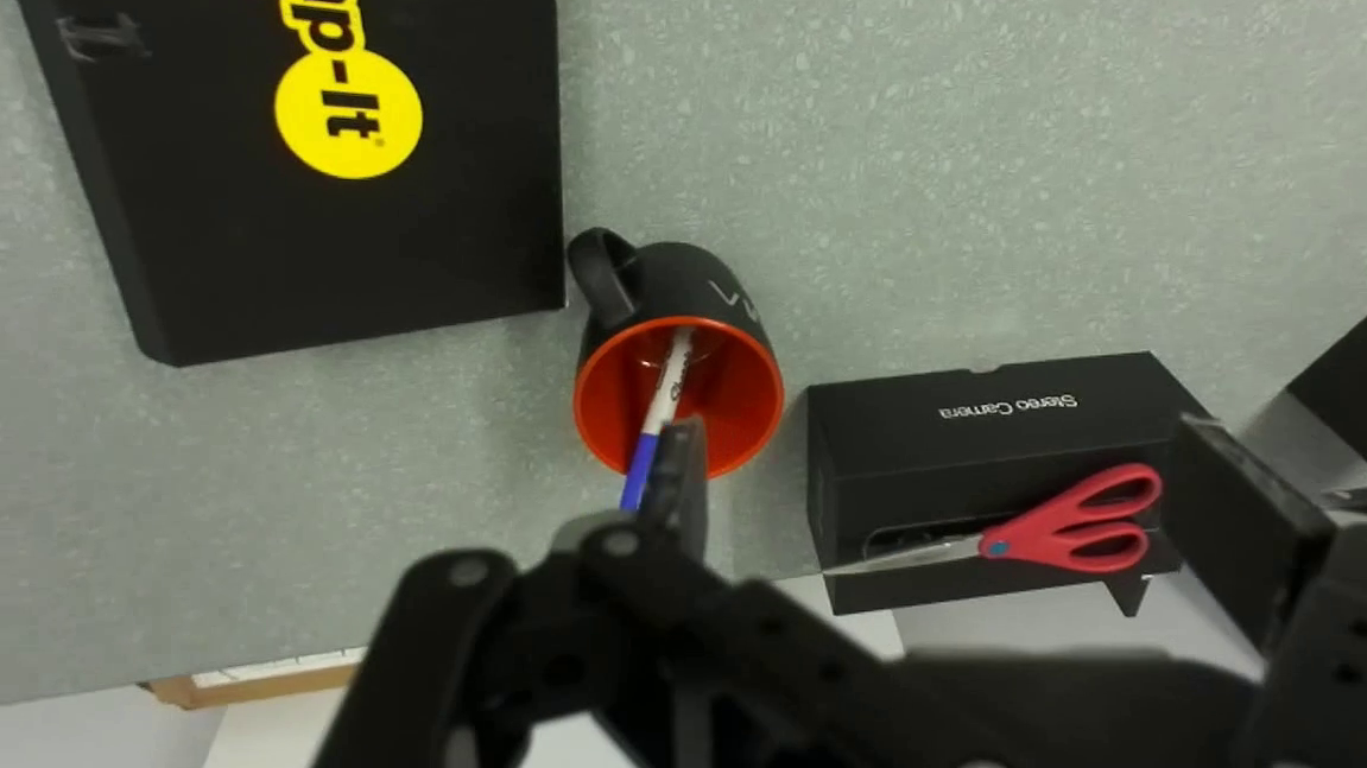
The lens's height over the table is 38.3 cm.
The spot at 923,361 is 0.0 cm above the table.
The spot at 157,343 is 6.1 cm above the table.
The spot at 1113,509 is 8.6 cm above the table.
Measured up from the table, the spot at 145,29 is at 5.2 cm.
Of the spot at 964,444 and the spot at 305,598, the spot at 964,444 is higher.
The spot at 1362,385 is 2.4 cm above the table.
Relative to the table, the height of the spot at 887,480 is 8.0 cm.
